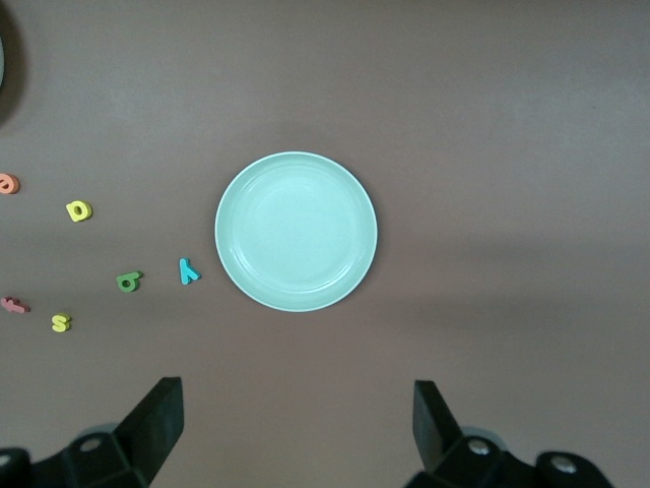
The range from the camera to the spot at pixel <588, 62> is 45.2 centimeters.
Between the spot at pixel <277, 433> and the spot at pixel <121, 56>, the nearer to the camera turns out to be the spot at pixel <121, 56>.
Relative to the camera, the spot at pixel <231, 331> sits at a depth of 53.9 centimeters.
